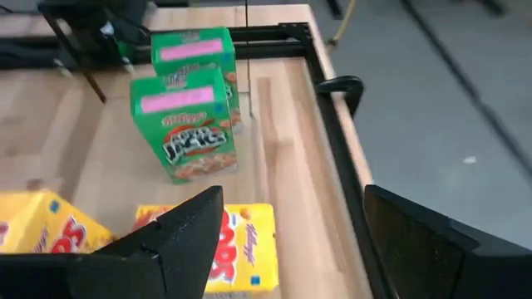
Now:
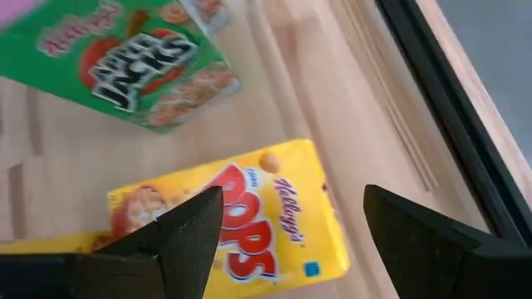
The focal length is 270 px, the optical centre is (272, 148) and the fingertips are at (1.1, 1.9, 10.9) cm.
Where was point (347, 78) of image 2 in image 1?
[302, 183]
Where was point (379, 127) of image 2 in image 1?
[315, 216]
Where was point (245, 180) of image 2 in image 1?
[229, 220]
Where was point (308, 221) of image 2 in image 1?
[260, 252]
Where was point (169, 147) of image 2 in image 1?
[176, 194]
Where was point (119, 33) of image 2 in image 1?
[196, 124]
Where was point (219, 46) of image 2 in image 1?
[234, 143]
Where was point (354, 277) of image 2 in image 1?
out of view
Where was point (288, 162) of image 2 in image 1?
[256, 215]
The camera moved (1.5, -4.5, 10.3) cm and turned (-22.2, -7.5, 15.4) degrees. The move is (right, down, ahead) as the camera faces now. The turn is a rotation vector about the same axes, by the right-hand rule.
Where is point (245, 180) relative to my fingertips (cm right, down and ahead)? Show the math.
Same point in image 1: (229, 220)
Lens distortion: small
With the camera's turn undone = (229, 220) rotated by (22.2, 7.5, -15.4) degrees = (271, 118)
Shift in y = 118 - 180 = -62 px
Pixels from centre = 118 - 148 = -30 px
Depth = (focal length * move down - pixels from centre * move ahead) / shift = (270 * (-4.5) - (-30) * 10.3) / (-62) = (-1215 - (-309)) / (-62) = -906 / (-62) = 14.6 cm
Right of the camera = (x - centre x) * depth / focal length = (245 - 272) * 14.6 / 270 = -1.5 cm
Down from the camera = (y - centre y) * depth / focal length = (180 - 148) * 14.6 / 270 = 1.7 cm
From the fingertips = (right, down, depth) - fingertips = (-1.5, 1.7, 14.6) - (1.1, 1.9, 10.9) = (-2.6, -0.2, 3.7) cm
Is that point where the fingertips would close? no
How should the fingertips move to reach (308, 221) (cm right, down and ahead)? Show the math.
Same point in image 1: (260, 252)
Lens distortion: small
With the camera's turn undone = (260, 252) rotated by (22.2, 7.5, -15.4) degrees = (308, 139)
Shift in y = 139 - 221 = -82 px
Pixels from centre = 139 - 148 = -9 px
Depth = (focal length * move down - pixels from centre * move ahead) / shift = (270 * (-4.5) - (-9) * 10.3) / (-82) = (-1215 - (-92.7)) / (-82) = -1122.3 / (-82) = 13.7 cm
Right of the camera = (x - centre x) * depth / focal length = (308 - 272) * 13.7 / 270 = 1.8 cm
Down from the camera = (y - centre y) * depth / focal length = (221 - 148) * 13.7 / 270 = 3.7 cm
From the fingertips = (right, down, depth) - fingertips = (1.8, 3.7, 13.7) - (1.1, 1.9, 10.9) = (0.7, 1.8, 2.8) cm
Is that point where the fingertips would close? no
